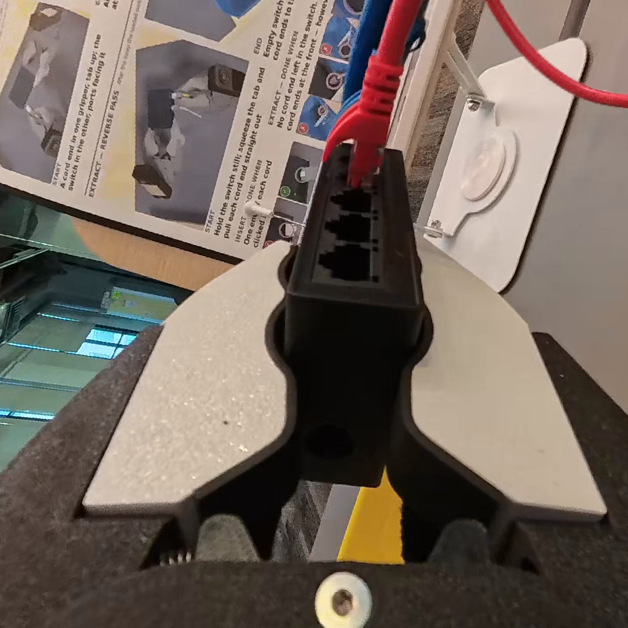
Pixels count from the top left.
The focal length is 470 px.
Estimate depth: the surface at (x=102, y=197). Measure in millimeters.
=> 351
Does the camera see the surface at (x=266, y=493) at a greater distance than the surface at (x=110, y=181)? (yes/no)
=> no
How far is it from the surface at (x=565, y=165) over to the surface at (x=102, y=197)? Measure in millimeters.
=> 353
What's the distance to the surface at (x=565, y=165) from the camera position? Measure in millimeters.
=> 341
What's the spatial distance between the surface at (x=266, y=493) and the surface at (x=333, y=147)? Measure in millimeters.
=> 79
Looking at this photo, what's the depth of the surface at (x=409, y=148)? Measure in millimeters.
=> 312
